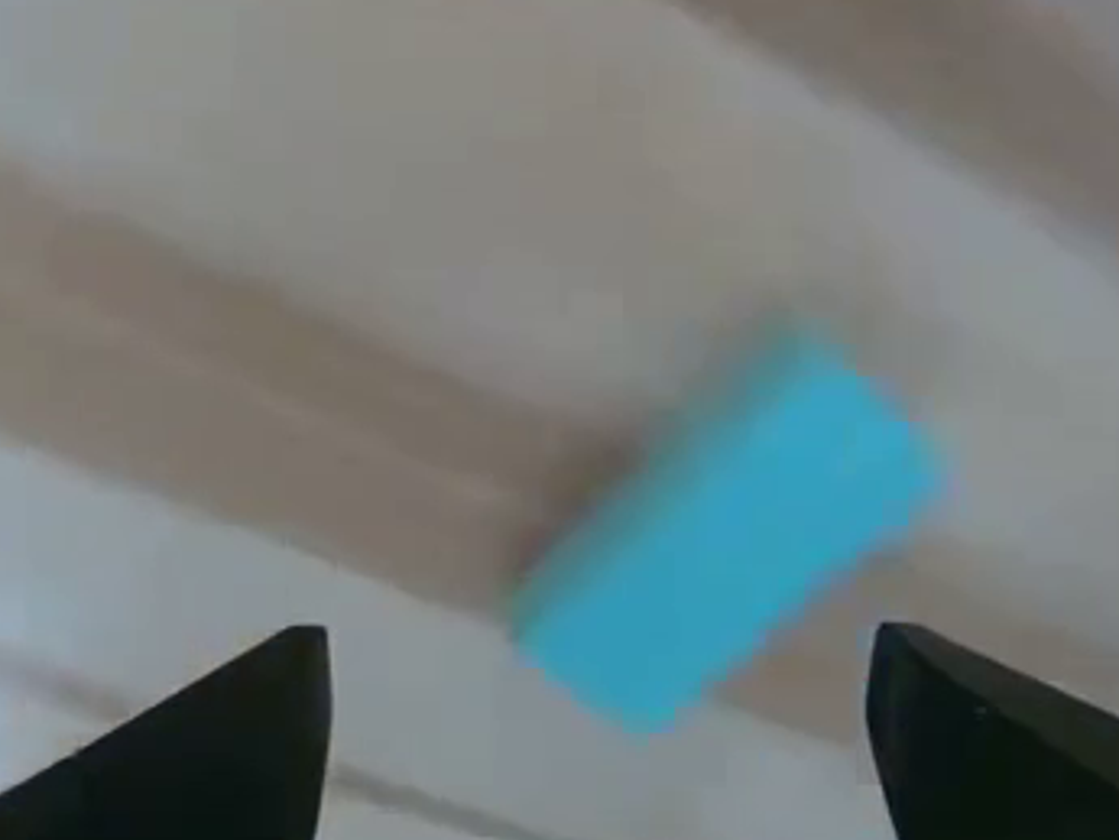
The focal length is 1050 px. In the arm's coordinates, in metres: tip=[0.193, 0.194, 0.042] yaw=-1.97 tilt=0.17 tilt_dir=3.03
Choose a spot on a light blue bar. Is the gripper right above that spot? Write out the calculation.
Light blue bar: pixel (728, 533)
Going straight down, the gripper lands at: (571, 472)
Gap right in the image ≈ 0.019 m
Gap up in the image ≈ -0.002 m
Image right, in the arm's axes = (cos(yaw), sin(yaw)) = (cos(-1.97), sin(-1.97)) = (-0.389, -0.921)
Image up, in the arm's axes = (-sin(yaw), cos(yaw)) = (0.921, -0.389)
Move = gap right * image right + gap up * image up = 0.019 * (-0.389, -0.921) + (-0.002) * (0.921, -0.389) = (-0.009, -0.017) m
New position = tip + move = (0.193, 0.194) + (-0.009, -0.017) = (0.184, 0.177) m
Length of the move = sqrt((-0.009)^2 + (-0.017)^2) = 0.019 m
Lined up (within 0.02 m)? 0.019 < 0.02, so yes
